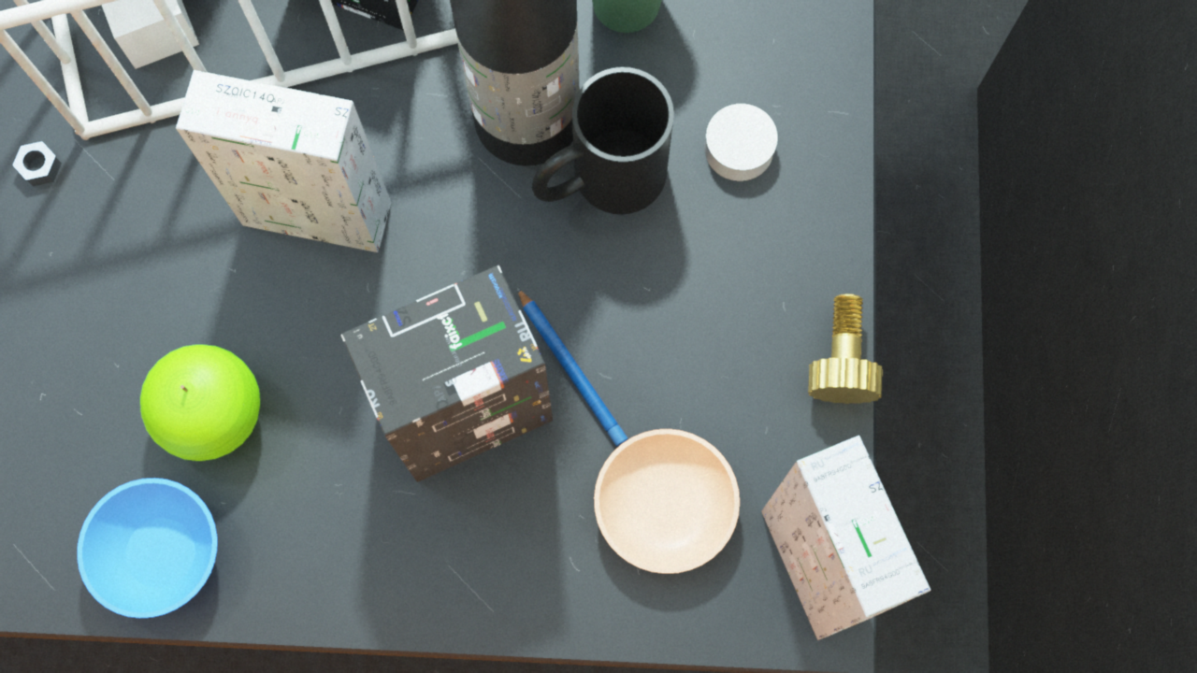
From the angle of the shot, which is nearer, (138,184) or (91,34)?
(91,34)

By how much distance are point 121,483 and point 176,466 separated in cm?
3.8

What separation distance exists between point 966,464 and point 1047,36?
556mm

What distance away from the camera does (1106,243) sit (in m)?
1.496

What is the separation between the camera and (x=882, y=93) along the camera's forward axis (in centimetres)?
208.2

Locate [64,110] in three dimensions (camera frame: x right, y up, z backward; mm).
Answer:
(-363, 153, -1013)

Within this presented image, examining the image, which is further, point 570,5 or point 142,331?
point 142,331

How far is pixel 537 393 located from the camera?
3.001ft

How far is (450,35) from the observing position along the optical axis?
1.069 meters

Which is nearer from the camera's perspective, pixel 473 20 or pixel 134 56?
pixel 473 20

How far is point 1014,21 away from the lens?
2.111m

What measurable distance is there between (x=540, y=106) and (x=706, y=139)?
5.43 inches

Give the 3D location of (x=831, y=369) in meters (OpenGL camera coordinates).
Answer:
(0.152, -0.022, -0.970)

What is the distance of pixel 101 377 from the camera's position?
3.329 ft

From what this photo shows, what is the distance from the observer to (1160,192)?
135.4 centimetres

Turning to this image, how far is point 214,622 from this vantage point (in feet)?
3.188

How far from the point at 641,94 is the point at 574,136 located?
5.8 centimetres
